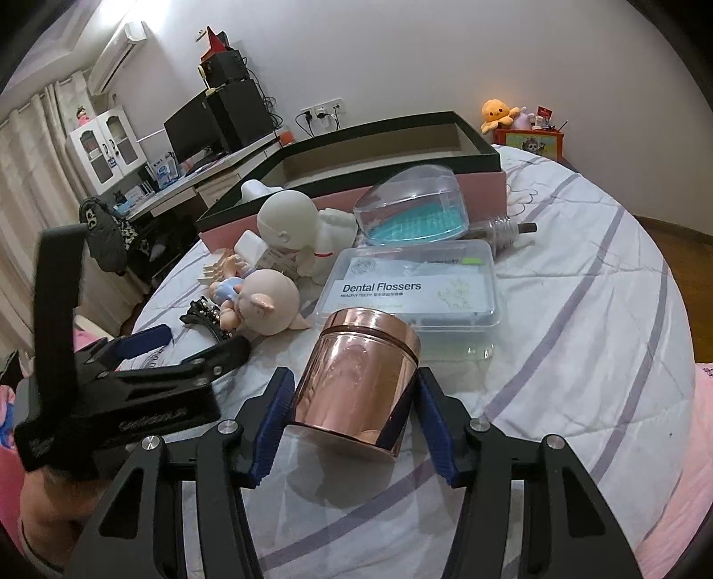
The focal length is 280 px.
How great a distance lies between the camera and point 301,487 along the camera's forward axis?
0.099 meters

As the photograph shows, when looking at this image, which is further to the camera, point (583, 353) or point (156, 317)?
point (156, 317)

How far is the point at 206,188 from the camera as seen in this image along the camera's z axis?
111.9cm

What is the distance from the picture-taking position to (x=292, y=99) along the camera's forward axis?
1176 millimetres

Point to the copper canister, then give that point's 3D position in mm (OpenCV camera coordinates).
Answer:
(356, 374), at (2, 24, 93)

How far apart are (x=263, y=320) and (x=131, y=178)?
2.709 metres

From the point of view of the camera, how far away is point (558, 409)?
87 mm

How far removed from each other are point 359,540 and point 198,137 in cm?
192.1

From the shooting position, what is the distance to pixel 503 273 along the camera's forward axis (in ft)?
0.490

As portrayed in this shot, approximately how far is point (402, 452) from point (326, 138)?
415 millimetres

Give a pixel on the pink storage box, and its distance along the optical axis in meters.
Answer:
(356,187), 0.187 meters

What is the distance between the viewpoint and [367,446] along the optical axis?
84mm

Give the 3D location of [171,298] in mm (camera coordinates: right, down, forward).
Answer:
(-198, -8, 258)

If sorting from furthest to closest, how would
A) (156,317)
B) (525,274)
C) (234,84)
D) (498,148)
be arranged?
(234,84) → (498,148) → (156,317) → (525,274)

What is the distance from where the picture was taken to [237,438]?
69 millimetres

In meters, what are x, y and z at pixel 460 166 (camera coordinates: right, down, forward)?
(0.075, -0.095, 0.159)

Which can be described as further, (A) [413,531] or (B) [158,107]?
(B) [158,107]

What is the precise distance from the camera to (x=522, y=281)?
140mm

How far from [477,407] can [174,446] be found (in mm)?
116

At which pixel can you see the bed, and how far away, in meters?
(579,276), 0.127 meters
